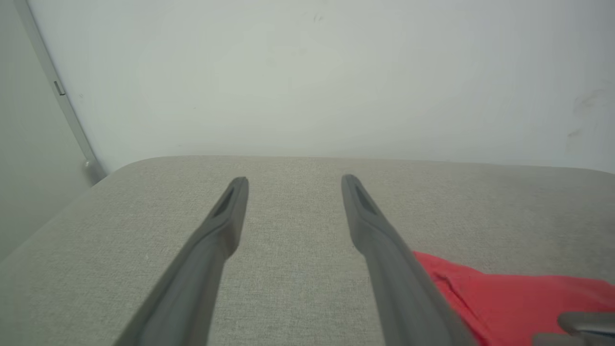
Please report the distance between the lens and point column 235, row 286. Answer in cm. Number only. 23.2
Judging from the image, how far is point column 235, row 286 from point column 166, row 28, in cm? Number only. 58.3
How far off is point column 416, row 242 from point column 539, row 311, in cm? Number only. 12.7
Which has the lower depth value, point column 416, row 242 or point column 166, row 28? point column 416, row 242
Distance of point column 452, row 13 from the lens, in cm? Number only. 50.3
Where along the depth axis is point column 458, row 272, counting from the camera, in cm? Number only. 25.6
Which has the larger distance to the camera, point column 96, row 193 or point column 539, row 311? point column 96, row 193
